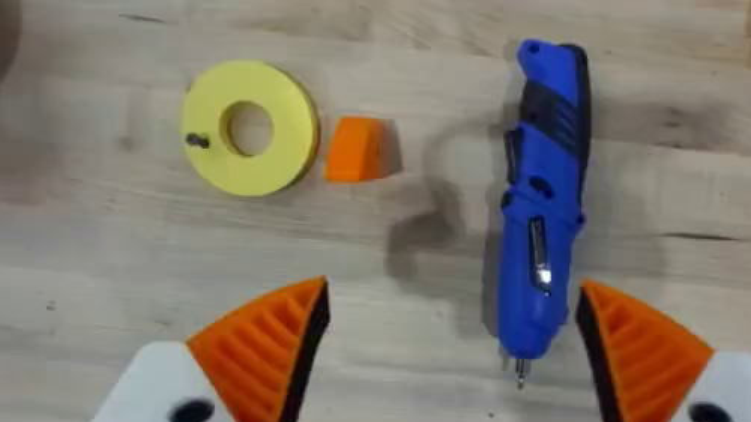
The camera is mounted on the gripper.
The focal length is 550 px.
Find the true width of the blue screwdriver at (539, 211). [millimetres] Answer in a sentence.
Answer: Side to side, the width of the blue screwdriver at (539, 211) is about 53 millimetres.
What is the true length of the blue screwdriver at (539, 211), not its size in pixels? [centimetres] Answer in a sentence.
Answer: Measured along its longest side, the blue screwdriver at (539, 211) is about 20.1 centimetres.
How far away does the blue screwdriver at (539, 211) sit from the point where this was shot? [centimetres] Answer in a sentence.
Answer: From where the picture was taken, the blue screwdriver at (539, 211) is about 34.8 centimetres away.
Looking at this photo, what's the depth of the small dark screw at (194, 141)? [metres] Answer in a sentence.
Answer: The small dark screw at (194, 141) sits 0.362 metres from the camera.
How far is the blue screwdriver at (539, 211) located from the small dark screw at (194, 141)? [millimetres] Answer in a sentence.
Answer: In the real scene, the blue screwdriver at (539, 211) and the small dark screw at (194, 141) are separated by 230 millimetres, point to point.
